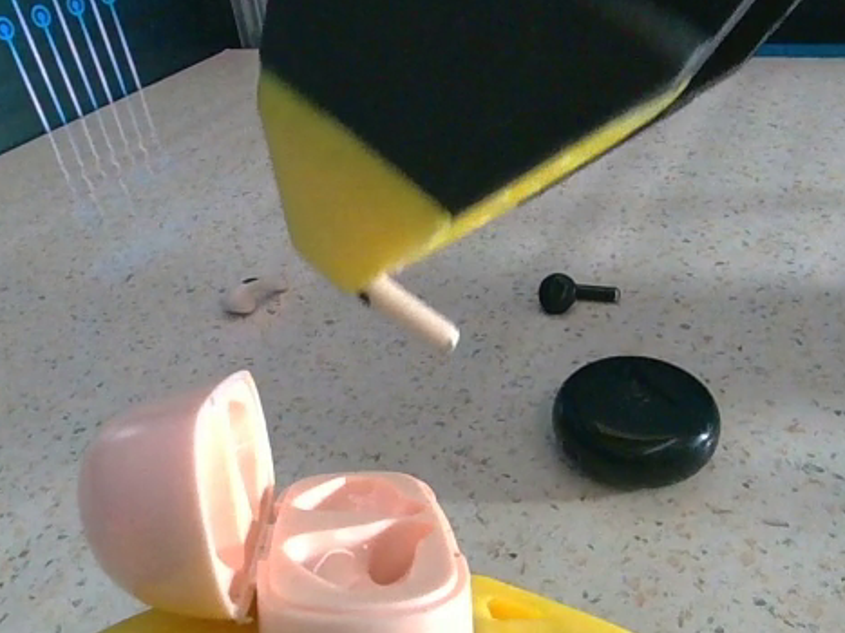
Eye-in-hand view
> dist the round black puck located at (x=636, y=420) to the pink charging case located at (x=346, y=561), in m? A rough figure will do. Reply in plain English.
approx 0.16 m
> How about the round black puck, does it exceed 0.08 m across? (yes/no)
no
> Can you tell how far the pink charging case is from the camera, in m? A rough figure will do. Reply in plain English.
Looks like 0.07 m.
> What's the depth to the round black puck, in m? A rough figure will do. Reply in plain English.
Maybe 0.21 m.
